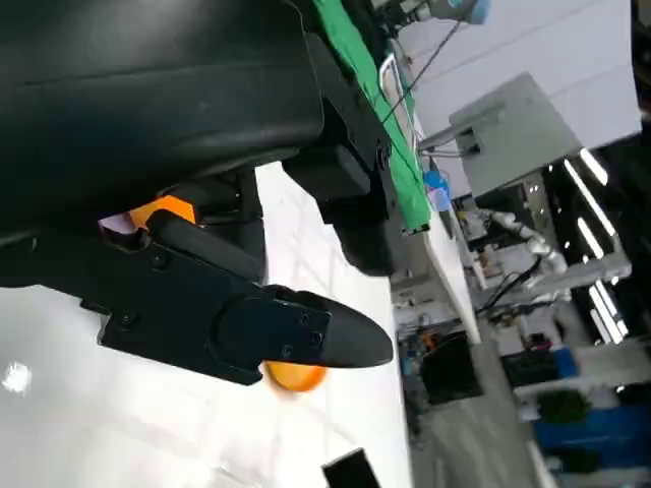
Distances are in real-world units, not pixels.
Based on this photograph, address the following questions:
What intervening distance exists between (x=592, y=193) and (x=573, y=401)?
2.305 m

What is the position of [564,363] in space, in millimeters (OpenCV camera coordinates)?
(2608, 1325, 4440)

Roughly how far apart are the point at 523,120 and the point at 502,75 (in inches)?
34.89

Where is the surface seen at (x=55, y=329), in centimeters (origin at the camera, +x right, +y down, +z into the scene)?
(-15.8, 4.9, 22.7)

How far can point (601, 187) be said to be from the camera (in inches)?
169.66

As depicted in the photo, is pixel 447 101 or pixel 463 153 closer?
pixel 463 153

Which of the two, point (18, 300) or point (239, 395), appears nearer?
point (18, 300)

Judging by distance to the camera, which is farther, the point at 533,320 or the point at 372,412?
the point at 533,320

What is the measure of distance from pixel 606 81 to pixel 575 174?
2.591 m

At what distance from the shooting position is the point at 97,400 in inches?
9.25

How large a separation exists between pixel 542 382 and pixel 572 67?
12.015ft

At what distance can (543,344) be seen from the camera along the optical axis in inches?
179.74

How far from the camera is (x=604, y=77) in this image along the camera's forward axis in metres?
2.148

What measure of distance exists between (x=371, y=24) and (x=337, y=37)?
477 mm

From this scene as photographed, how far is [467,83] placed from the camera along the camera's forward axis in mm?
2194

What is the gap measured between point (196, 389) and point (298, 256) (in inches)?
9.93

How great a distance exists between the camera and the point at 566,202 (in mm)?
4549

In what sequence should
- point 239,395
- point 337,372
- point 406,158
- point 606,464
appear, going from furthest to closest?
1. point 606,464
2. point 406,158
3. point 337,372
4. point 239,395

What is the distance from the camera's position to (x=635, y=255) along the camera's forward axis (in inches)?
161.61

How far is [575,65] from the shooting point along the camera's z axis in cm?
211.0

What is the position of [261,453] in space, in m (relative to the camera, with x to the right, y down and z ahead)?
(-0.059, 0.179, 0.341)

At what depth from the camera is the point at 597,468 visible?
419.0 cm

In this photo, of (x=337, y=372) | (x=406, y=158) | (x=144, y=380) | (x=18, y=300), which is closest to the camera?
(x=18, y=300)
